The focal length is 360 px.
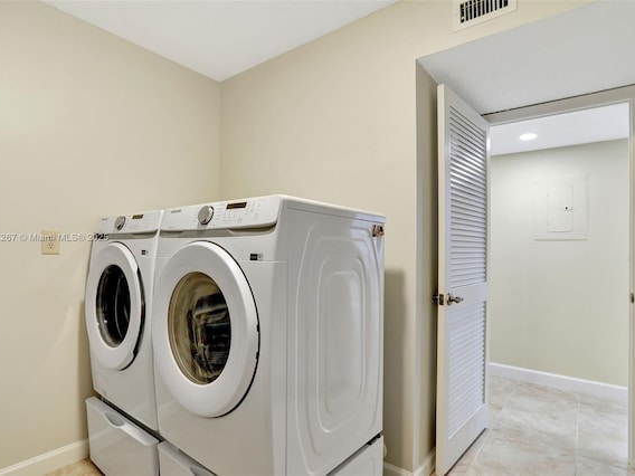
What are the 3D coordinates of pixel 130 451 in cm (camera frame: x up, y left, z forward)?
(-98, 86, 167)

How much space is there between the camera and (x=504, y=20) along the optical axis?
1525 millimetres

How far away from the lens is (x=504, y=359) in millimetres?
3454

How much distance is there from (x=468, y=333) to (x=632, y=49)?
159 cm

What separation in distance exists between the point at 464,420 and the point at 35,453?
2.29m

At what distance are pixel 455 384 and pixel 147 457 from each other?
1549mm

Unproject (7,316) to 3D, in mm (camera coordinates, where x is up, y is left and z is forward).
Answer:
(-383, 1507, 1784)

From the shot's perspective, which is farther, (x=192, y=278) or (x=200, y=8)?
(x=200, y=8)

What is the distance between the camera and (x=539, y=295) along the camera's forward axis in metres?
3.31

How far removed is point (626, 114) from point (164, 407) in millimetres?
3344

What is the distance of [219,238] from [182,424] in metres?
0.76

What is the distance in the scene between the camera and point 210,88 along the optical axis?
2718mm

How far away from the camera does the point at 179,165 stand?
251 centimetres

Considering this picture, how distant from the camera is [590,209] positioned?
122 inches

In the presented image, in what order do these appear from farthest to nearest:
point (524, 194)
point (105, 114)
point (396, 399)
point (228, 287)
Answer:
1. point (524, 194)
2. point (105, 114)
3. point (396, 399)
4. point (228, 287)

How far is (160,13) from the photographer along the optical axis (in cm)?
196

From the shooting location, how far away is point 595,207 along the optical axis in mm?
3087

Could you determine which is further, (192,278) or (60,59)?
(60,59)

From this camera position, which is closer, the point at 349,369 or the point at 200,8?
the point at 349,369

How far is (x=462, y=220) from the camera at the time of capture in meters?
2.04

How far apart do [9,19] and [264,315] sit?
1.99 meters

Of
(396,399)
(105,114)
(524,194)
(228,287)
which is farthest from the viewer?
(524,194)

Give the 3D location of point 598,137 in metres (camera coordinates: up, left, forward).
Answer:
(0.84, -2.35, 2.99)
